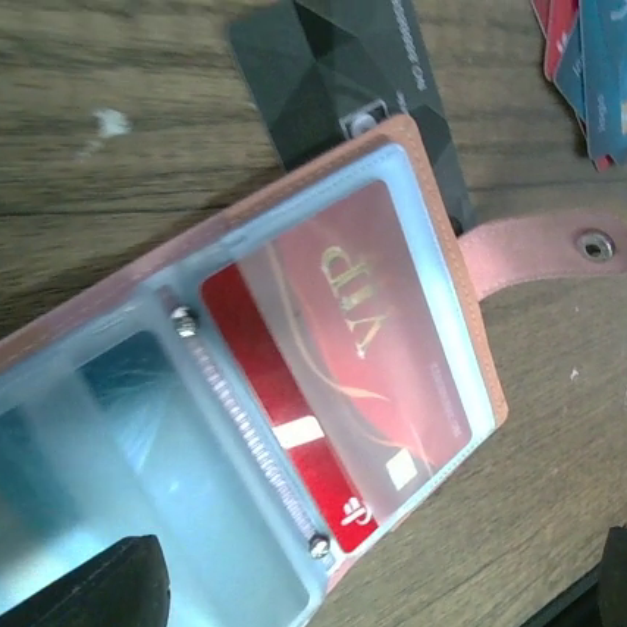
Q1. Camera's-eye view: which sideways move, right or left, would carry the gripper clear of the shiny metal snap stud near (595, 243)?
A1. Left

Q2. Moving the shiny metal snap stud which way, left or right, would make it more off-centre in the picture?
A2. Right

